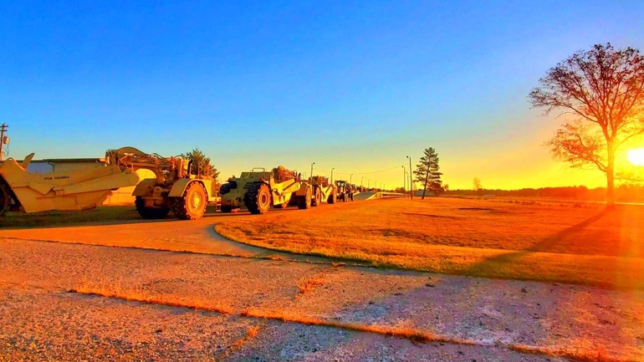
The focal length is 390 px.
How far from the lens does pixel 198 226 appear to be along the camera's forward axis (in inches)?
509

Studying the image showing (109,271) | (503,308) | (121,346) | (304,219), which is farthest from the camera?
(304,219)

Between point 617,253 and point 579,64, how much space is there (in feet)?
56.9

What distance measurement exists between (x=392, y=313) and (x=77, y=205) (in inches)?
462

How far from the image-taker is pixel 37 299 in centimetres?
446

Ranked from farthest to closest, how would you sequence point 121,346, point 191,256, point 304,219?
point 304,219, point 191,256, point 121,346

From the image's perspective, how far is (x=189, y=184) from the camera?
1511 cm

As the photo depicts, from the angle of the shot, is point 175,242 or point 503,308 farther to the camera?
point 175,242

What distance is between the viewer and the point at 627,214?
946 inches

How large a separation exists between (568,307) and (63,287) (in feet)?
21.0

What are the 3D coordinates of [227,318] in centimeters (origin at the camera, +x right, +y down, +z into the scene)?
(-97, 140, 405)

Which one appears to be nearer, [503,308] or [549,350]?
[549,350]

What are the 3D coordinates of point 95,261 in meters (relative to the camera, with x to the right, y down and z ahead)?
(-3.95, 1.39, 6.79)

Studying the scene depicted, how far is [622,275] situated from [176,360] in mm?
7305

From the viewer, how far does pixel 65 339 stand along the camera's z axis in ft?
11.0

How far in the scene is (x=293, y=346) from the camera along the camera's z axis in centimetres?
338

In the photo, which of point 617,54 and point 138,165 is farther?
point 617,54

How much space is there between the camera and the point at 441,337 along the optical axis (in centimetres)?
369

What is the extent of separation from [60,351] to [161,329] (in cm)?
80

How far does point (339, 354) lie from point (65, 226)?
485 inches

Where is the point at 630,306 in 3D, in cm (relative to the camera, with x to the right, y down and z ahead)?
(390, 158, 506)

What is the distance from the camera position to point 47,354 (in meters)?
3.08

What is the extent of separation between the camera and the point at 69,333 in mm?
3509
